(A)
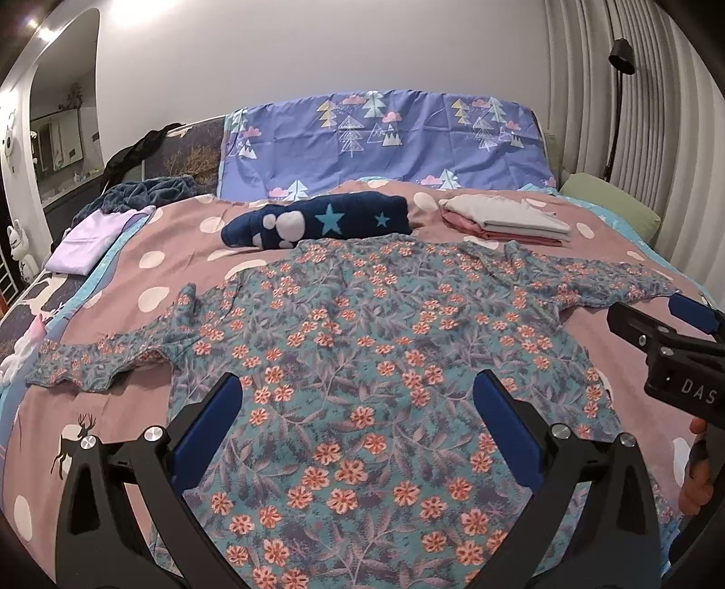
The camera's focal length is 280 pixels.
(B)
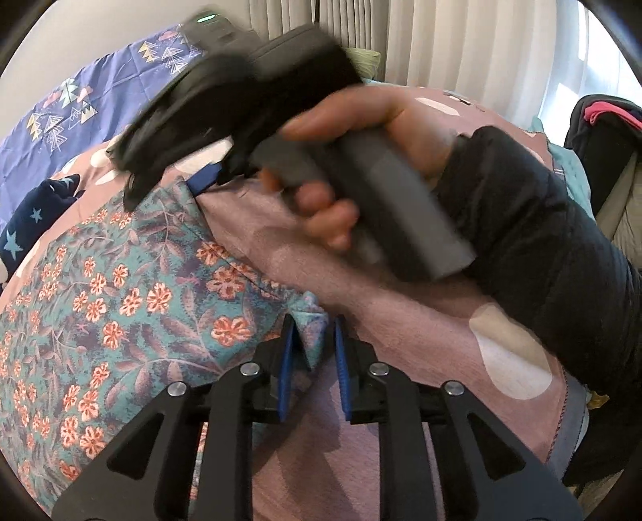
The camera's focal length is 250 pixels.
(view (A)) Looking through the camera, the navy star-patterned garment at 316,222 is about 507 millimeters away.
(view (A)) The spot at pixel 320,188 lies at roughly 1010 millimeters from the camera.
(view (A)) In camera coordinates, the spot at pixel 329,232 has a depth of 509 millimeters.
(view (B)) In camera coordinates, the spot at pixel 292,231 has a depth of 155 millimeters.
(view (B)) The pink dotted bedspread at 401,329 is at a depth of 115 millimeters.
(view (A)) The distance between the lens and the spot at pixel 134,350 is 298 millimeters.
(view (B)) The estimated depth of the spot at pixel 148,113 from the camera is 75 millimeters.
